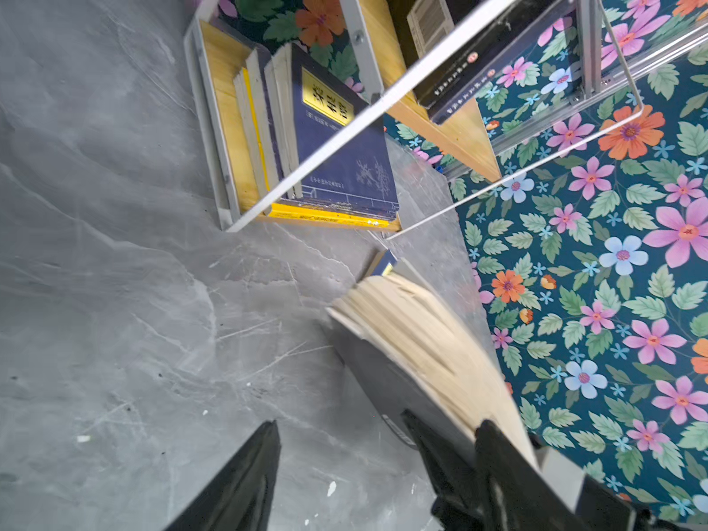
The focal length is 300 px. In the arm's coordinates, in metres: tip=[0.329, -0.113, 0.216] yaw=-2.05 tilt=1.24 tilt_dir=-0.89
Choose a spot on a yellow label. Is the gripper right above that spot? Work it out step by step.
Yellow label: pixel (322, 98)
Where the gripper would land: (153, 463)
Error right in the picture: about 0.011 m
Error up in the picture: about 0.301 m
Picture right, in the arm's axes = (cos(yaw), sin(yaw)) = (cos(-2.05), sin(-2.05)) = (-0.461, -0.887)
Picture up, in the arm's axes = (-sin(yaw), cos(yaw)) = (0.887, -0.461)
Move = error right * picture right + error up * picture up = 0.011 * (-0.461, -0.887) + 0.301 * (0.887, -0.461) = (0.262, -0.149) m
New position = tip + move = (0.329, -0.113) + (0.262, -0.149) = (0.591, -0.262) m
Length of the move = sqrt(0.262^2 + (-0.149)^2) = 0.301 m
Lined up (within 0.02 m)? 0.301 >= 0.02, so no
